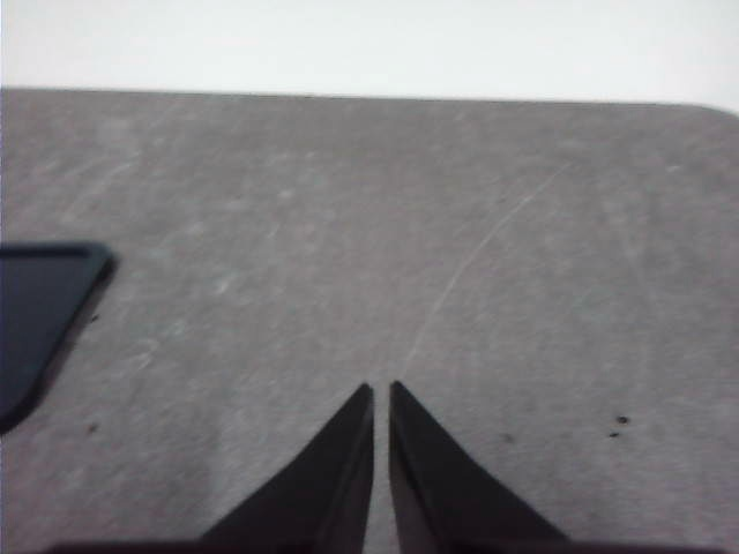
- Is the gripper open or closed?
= Nearly closed
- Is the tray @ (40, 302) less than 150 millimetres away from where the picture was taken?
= no
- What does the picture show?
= A speckled grey surface with a dark, round-cornered object at the left edge and dark gripper fingers at the bottom.
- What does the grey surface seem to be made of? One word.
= Stone
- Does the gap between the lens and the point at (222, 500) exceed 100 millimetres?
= yes
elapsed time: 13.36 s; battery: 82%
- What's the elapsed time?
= 13.36 s
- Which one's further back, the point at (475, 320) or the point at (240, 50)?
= point at (240, 50)
